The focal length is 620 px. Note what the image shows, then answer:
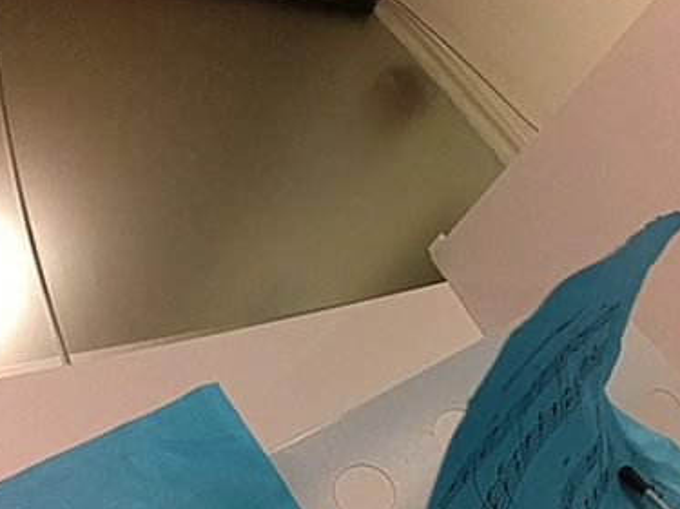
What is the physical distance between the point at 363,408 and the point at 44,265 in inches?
20.09

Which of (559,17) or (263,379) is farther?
(559,17)

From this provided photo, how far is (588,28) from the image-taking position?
3.732 ft

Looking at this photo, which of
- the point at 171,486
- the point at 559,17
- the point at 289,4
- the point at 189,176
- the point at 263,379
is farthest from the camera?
the point at 289,4

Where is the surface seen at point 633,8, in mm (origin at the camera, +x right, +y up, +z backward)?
(570, 499, -1060)

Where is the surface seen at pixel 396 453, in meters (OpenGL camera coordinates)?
(0.018, -0.067, -0.200)

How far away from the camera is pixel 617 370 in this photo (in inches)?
9.22

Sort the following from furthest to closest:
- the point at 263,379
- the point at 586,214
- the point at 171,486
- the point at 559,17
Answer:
the point at 559,17 → the point at 586,214 → the point at 263,379 → the point at 171,486

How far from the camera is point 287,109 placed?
103.0 cm

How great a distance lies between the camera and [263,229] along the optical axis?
31.45 inches

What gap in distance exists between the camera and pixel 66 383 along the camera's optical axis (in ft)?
1.582

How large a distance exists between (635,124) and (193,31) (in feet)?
2.586

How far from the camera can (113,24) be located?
95.6 cm

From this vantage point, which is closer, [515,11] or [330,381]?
[330,381]

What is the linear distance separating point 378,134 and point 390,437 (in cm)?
95.9

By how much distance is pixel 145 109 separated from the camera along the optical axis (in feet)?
2.799

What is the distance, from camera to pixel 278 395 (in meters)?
0.573

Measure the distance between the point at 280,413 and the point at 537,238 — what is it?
0.372 meters

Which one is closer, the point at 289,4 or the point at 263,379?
the point at 263,379

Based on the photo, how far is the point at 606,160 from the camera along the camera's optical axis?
0.635 m

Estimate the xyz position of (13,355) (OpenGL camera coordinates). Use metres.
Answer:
(-0.308, -0.091, -0.520)

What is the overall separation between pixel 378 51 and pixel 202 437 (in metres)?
1.320

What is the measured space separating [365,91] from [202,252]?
630 mm
